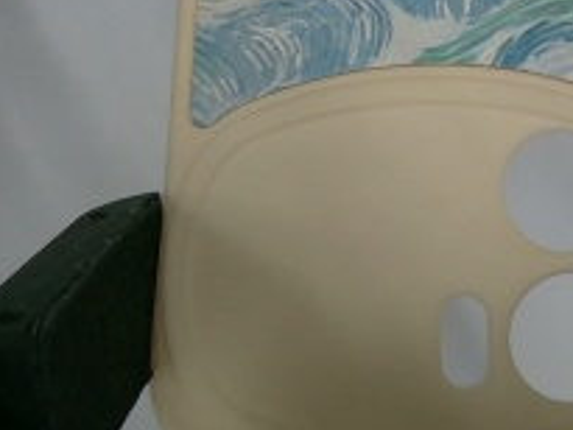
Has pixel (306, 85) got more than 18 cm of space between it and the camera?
nope
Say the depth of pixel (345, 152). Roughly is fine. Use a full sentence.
Seen from the camera, pixel (345, 152) lies at a depth of 8 cm.
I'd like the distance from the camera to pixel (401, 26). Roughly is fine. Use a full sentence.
The camera is separated from pixel (401, 26) by 8 cm.
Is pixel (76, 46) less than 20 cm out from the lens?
nope
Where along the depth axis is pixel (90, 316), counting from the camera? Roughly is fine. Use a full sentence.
Judging by eye, pixel (90, 316) is 7 cm from the camera.
